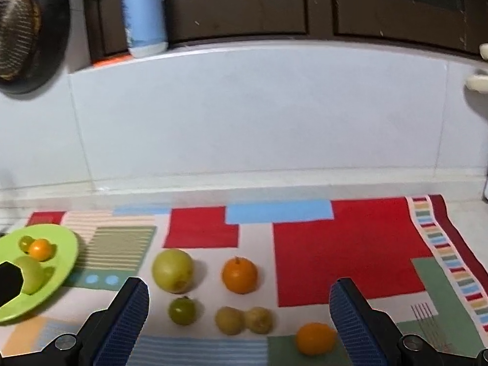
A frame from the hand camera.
From the image, the width of the large orange at (238, 273) is estimated at 0.04 metres.
The physical width of the green fruit at (173, 267) comes out to 0.05 metres.
Going straight from the large orange at (238, 273) to the plate at (1, 251) covers 0.40 metres.
Of the green fruit at (173, 267) and the plate at (1, 251), the more distant from the viewpoint is the plate.
